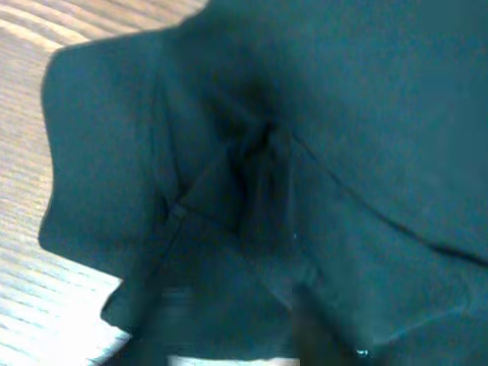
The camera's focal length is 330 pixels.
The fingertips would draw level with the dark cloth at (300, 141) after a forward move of 0.142 m.
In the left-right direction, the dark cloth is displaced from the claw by 0.048 m right.
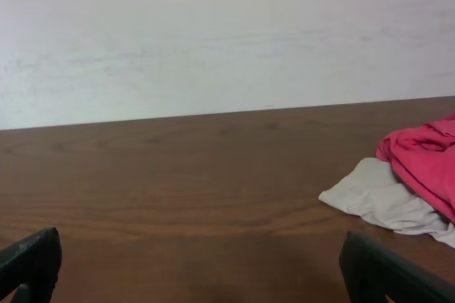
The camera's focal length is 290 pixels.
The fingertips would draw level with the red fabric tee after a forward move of 0.228 m.
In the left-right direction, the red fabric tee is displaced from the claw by 0.270 m right.
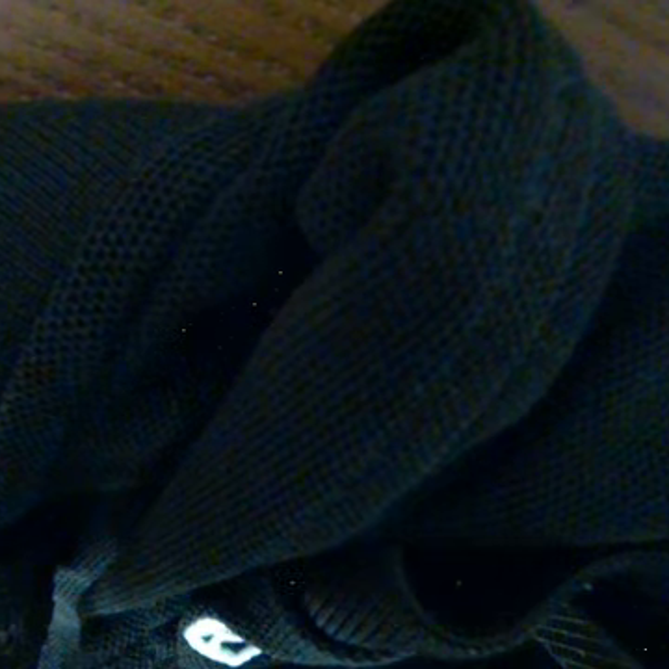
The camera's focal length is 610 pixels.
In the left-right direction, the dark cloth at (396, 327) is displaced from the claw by 0.016 m right.
